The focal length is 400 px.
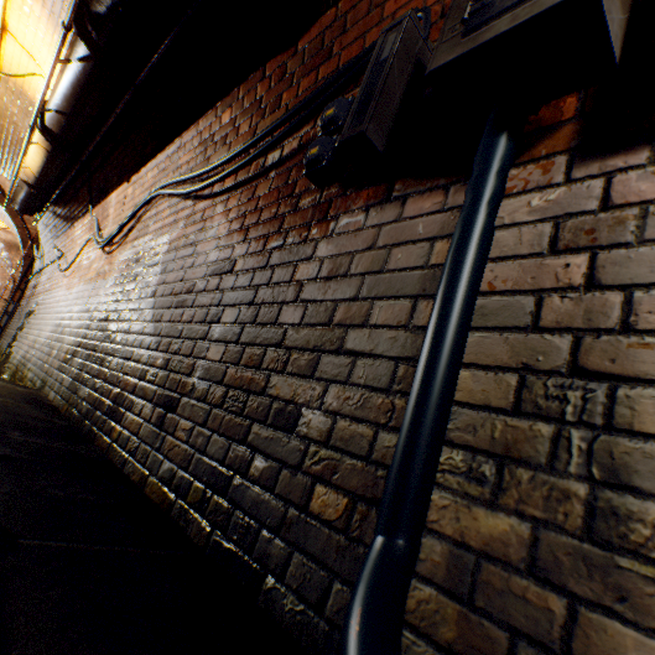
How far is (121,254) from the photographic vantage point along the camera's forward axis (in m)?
3.99

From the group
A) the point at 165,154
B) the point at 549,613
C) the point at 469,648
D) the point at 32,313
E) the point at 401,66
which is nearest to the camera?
the point at 549,613

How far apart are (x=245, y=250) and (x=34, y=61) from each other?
5556 millimetres

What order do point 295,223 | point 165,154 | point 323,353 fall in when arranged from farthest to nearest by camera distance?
point 165,154, point 295,223, point 323,353

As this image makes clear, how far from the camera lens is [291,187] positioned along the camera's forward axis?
6.30 feet

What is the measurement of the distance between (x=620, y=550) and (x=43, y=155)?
6364mm

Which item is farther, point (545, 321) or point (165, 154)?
point (165, 154)

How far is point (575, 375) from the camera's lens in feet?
2.49

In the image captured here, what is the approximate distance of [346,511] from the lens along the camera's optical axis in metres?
0.97

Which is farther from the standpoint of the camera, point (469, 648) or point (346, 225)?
point (346, 225)

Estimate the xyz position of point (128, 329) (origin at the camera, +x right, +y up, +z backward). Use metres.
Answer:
(-1.46, -0.02, -2.88)

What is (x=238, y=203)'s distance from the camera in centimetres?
231

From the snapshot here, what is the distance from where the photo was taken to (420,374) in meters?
0.87

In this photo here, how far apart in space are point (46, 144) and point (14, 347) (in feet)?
14.5

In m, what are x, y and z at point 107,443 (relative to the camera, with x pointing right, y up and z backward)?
(-1.29, -0.68, -2.25)

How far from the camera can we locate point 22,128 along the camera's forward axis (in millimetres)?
6885

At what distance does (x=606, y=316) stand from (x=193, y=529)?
1382 mm

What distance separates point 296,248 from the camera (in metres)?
1.68

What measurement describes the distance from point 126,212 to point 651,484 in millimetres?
4914

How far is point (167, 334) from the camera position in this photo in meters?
2.30

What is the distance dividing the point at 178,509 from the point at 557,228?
1.53m

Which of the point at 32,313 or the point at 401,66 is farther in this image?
the point at 32,313

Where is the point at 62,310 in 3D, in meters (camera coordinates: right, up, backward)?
(-3.55, 0.22, -5.28)
